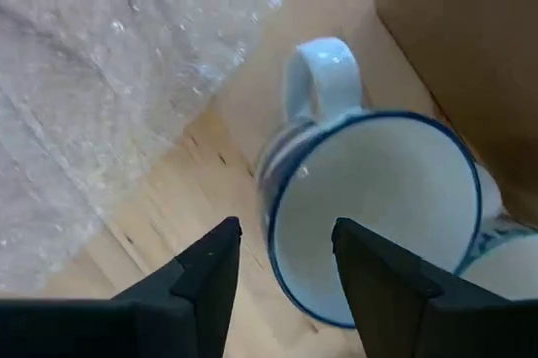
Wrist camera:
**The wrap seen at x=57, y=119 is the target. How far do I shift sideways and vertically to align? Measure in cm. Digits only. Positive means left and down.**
13, -2

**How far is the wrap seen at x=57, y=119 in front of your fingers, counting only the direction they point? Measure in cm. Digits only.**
9

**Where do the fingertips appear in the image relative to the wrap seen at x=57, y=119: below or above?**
below

